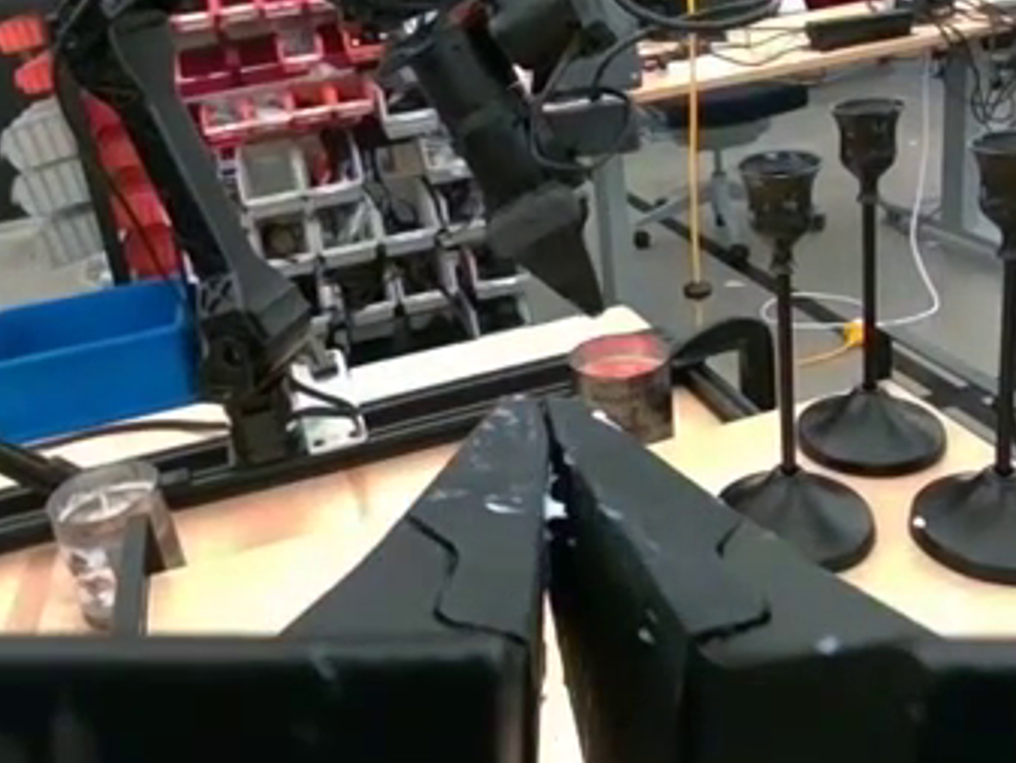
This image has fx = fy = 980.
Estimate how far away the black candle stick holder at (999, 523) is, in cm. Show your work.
True size: about 17.3 cm
Opposite edges: (1003, 134), (1003, 583)
Size in pixels = 583 - 134 = 449 px
Distance = focal length * true size / size in pixels = 980 * 17.3 / 449 = 37.8 cm
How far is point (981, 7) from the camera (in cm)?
277.1
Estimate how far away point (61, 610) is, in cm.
69.4
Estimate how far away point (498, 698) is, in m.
0.036
